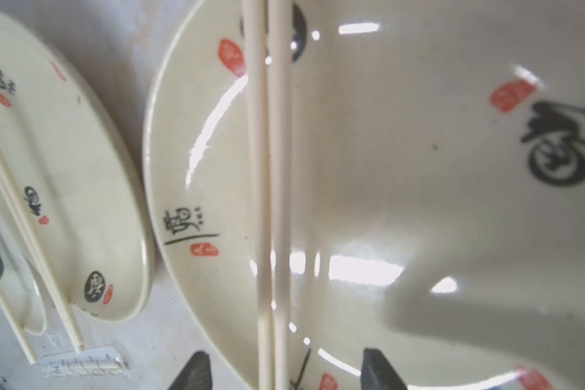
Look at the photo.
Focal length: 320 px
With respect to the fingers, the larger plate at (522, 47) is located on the right.
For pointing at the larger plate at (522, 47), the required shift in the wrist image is up.
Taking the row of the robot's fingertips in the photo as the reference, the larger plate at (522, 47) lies above it.
